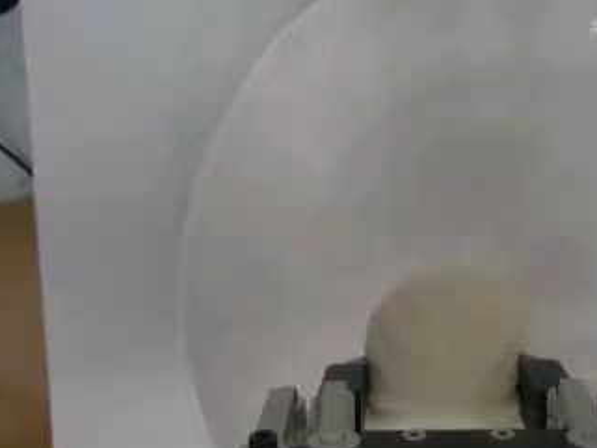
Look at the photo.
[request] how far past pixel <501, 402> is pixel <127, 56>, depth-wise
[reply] 3.2 inches
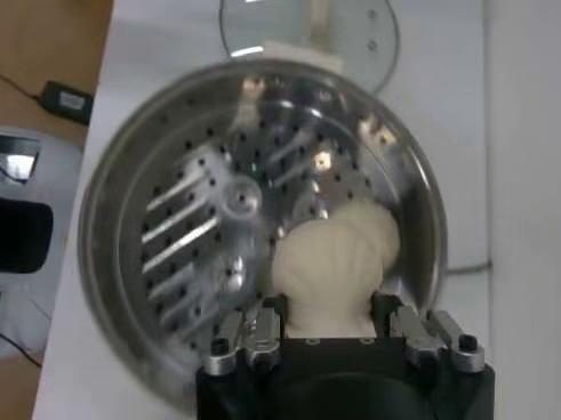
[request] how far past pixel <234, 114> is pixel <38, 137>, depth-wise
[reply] 25.8 inches
